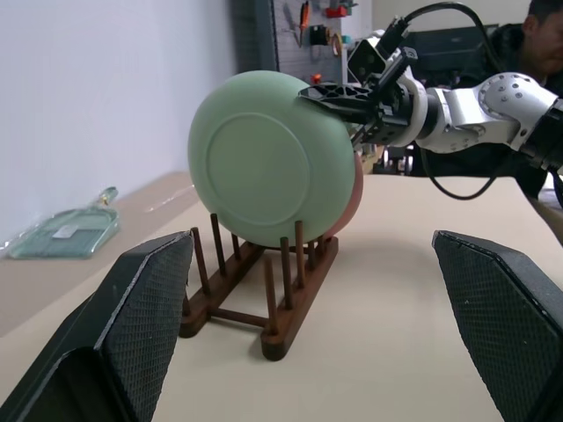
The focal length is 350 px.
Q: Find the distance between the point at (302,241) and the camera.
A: Approximately 35.1 cm.
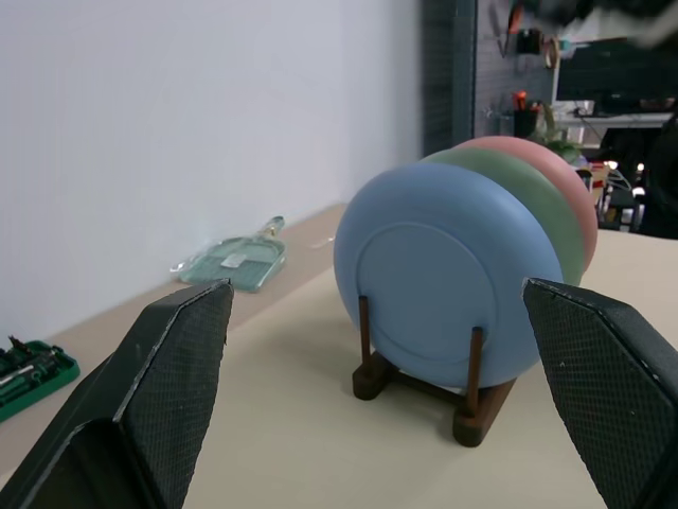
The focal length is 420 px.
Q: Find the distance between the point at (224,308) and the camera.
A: Approximately 9.4 cm.
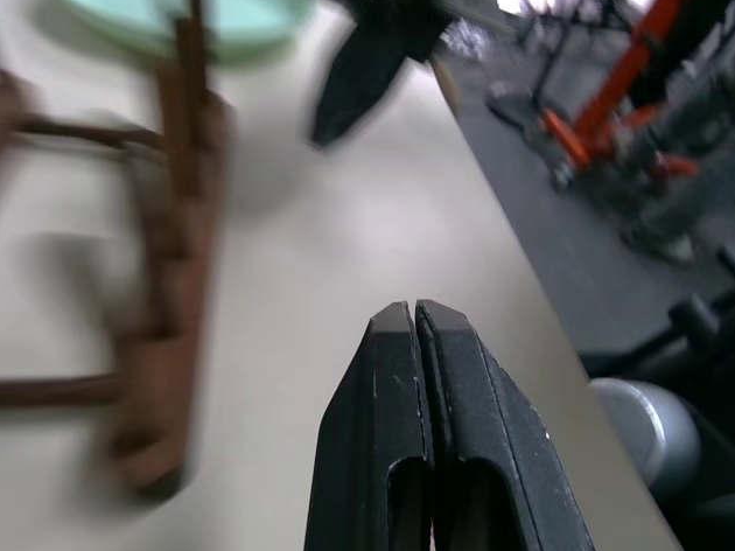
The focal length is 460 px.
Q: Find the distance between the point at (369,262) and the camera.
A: Approximately 21.5 cm.
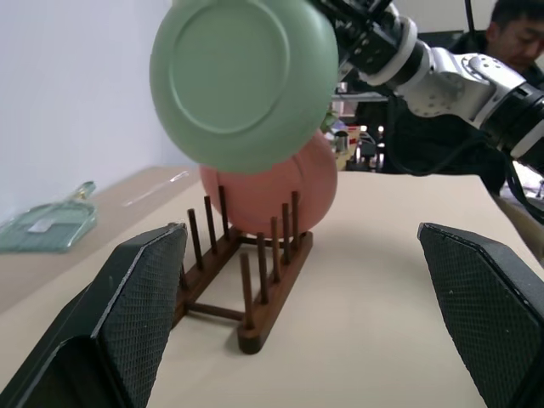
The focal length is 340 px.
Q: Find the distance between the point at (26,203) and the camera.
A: Approximately 58.8 cm.
